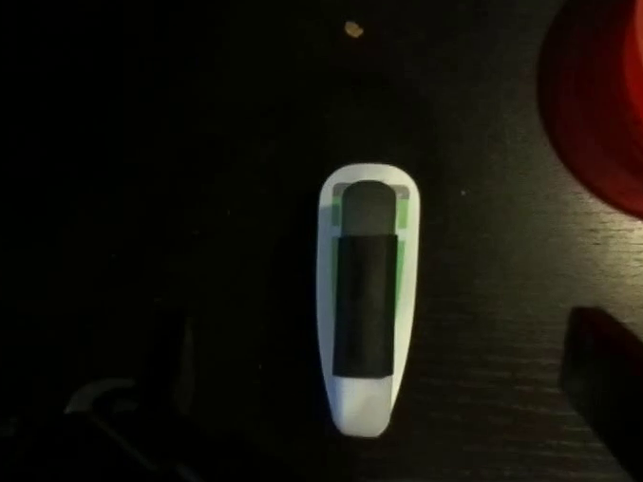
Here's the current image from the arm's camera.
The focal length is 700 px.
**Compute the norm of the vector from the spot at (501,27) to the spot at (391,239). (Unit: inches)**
Roughly 5.0 in.

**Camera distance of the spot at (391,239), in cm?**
Its depth is about 23.4 cm.

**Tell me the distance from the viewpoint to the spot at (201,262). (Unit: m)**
Looks like 0.300 m.

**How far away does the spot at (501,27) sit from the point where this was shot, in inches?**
It's roughly 12.1 in from the lens.

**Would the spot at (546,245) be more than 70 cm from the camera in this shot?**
No

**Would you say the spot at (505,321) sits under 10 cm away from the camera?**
No

